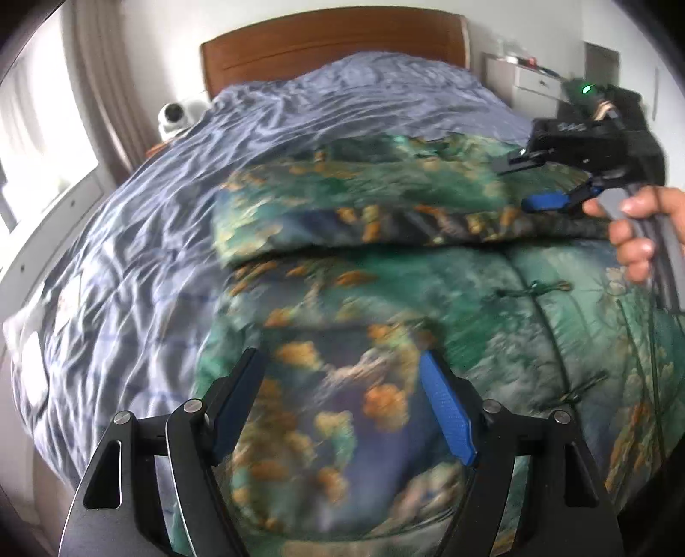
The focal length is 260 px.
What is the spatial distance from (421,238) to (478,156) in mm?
285

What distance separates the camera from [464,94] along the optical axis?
92.2 cm

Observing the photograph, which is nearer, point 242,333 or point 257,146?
point 242,333

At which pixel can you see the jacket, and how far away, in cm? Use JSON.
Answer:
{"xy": [428, 309], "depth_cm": 18.1}

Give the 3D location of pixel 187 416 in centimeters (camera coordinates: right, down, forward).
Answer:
(-4.7, 4.1, 6.5)

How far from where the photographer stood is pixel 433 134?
1.655 ft

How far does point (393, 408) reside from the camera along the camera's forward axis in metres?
0.14

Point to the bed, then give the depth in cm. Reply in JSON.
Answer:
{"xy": [128, 239], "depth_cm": 35.4}

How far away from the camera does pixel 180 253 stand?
0.30 m

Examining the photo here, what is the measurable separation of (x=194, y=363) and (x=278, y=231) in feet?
0.44

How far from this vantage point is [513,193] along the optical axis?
23.0 centimetres

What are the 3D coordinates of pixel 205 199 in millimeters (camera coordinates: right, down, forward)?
(-220, -140, 377)

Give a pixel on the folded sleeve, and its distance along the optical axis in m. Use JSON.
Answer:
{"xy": [385, 214], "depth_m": 0.230}

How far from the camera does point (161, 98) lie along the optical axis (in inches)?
56.81

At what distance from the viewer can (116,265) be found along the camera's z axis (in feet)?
1.03

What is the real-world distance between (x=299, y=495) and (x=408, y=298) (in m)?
0.15

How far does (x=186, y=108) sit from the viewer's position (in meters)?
1.54

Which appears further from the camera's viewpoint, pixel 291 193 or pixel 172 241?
pixel 172 241

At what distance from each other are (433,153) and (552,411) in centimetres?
38.7

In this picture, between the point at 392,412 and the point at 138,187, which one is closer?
the point at 392,412
